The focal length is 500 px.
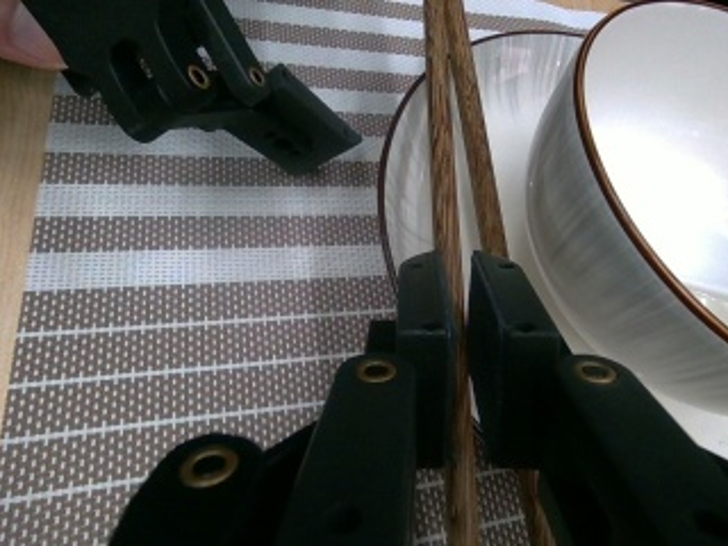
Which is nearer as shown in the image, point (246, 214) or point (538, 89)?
point (246, 214)

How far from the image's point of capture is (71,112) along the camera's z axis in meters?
0.16

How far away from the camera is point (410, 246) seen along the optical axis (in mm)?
139

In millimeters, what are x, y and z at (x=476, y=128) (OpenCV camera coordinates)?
(31, -40, 135)

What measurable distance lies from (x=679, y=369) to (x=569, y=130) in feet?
0.18

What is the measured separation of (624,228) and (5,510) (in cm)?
14.3

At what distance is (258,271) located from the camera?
15.0 cm

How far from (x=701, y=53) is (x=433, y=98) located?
79 millimetres

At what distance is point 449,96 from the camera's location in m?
0.14

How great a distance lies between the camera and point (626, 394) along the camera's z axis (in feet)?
0.21

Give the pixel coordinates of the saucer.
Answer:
(408, 214)

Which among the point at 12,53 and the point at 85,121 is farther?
the point at 85,121

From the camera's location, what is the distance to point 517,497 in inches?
5.30

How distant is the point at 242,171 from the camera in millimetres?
164

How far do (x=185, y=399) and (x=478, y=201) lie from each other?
9.1 cm

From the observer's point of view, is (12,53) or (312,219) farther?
(312,219)

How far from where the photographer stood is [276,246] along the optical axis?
0.506ft

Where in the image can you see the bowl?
[654, 228]

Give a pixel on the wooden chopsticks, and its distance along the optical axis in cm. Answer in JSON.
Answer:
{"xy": [447, 137], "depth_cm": 13.1}

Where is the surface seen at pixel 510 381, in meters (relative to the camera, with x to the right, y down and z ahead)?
(0.023, 0.017, 0.076)
